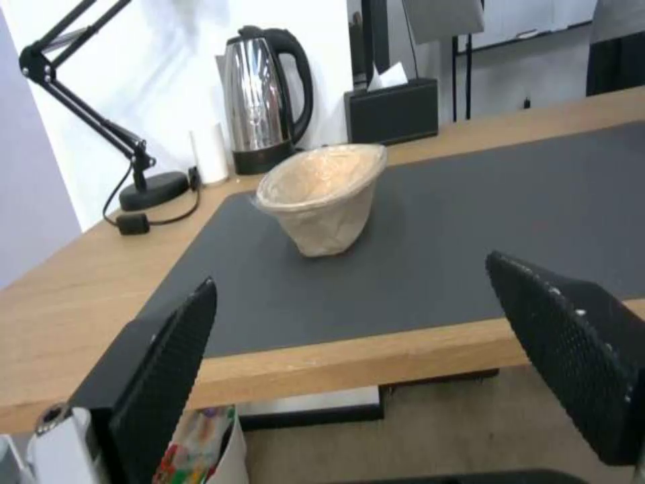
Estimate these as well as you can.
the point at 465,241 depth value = 0.312 m
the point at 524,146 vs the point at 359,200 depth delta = 0.236 m
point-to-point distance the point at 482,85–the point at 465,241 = 2.668 m
